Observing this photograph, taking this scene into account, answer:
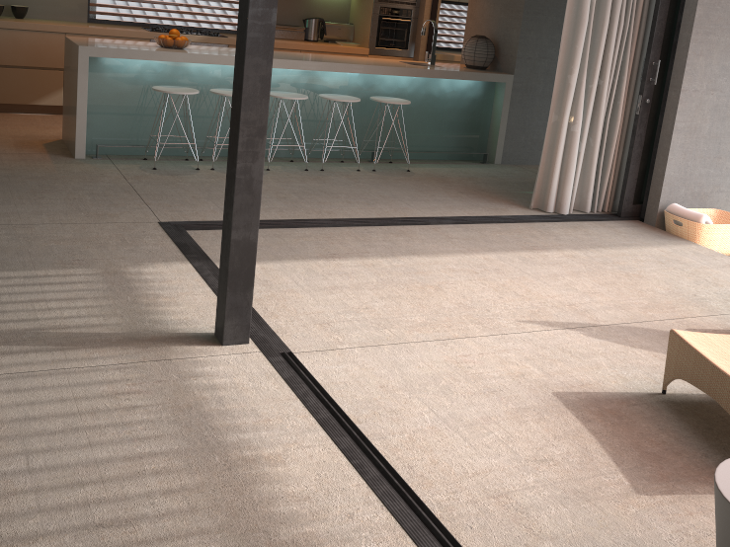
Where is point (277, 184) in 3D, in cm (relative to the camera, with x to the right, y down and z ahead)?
(-69, -70, 684)

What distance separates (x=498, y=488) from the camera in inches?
119

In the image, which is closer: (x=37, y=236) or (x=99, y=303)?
(x=99, y=303)

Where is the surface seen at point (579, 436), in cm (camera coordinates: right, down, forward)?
(82, 62, 344)

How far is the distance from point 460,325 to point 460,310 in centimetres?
21

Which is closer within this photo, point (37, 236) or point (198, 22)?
point (37, 236)

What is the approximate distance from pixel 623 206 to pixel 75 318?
15.1ft

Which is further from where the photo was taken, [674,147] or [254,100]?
[674,147]

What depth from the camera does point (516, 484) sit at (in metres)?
3.06

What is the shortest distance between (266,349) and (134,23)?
6.70 meters

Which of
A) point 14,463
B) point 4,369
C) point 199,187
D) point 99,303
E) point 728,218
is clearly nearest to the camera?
point 14,463

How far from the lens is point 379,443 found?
3.22 m

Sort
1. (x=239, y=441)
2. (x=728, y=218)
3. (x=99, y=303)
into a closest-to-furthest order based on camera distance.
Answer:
(x=239, y=441), (x=99, y=303), (x=728, y=218)

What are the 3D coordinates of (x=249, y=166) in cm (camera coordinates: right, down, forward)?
(-48, -44, 359)

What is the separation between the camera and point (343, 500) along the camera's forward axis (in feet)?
9.24

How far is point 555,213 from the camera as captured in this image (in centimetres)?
691

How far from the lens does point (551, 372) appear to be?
3.99m

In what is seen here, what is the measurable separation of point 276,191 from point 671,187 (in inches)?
122

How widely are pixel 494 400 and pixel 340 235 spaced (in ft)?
7.58

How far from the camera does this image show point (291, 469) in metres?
2.95

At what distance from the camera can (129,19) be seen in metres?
9.39

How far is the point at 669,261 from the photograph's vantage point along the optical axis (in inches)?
237

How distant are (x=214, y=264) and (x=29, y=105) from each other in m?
4.82
